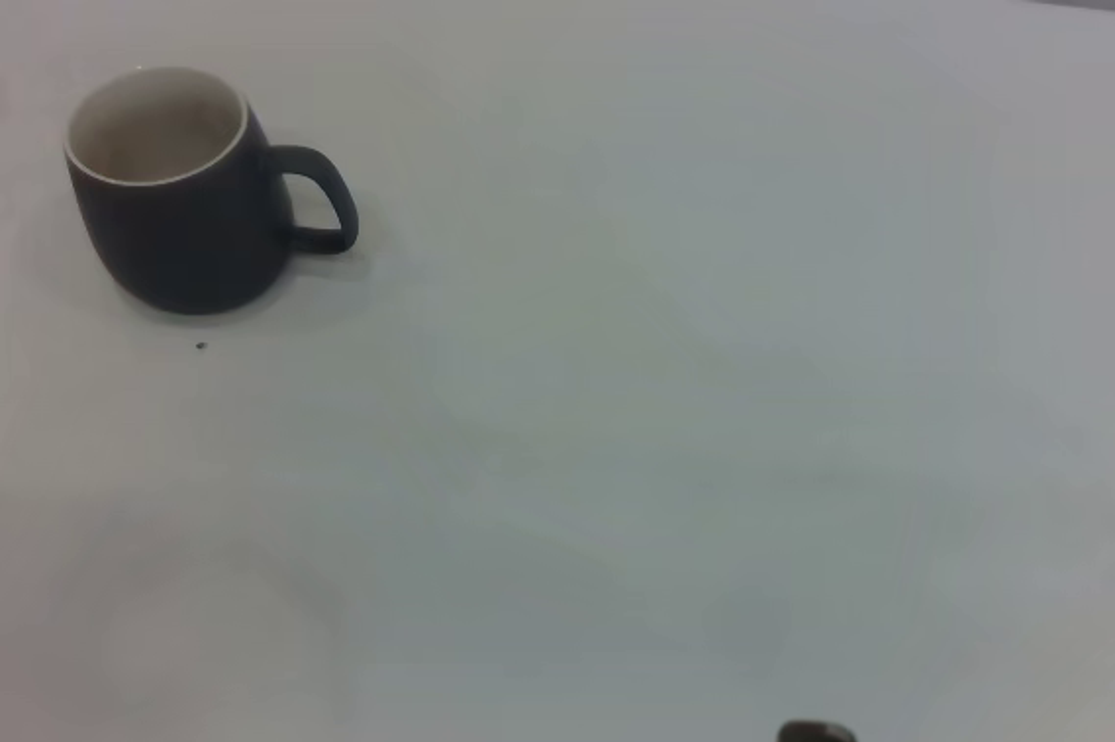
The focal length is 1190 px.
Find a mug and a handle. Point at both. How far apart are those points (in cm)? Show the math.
Mug: pixel (177, 175), depth ≈ 55.2 cm
Handle: pixel (298, 161), depth ≈ 54.7 cm
Difference across the image ≈ 5.7 cm
Depth difference = 55.2 - 54.7 = 0.5 cm
Straight-line distance = √(difference across the image² + depth difference²) = √(5.7² + 0.5²) = 5.7 cm
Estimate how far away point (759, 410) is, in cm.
56.4
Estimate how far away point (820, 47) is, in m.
0.70
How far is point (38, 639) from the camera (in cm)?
49.7
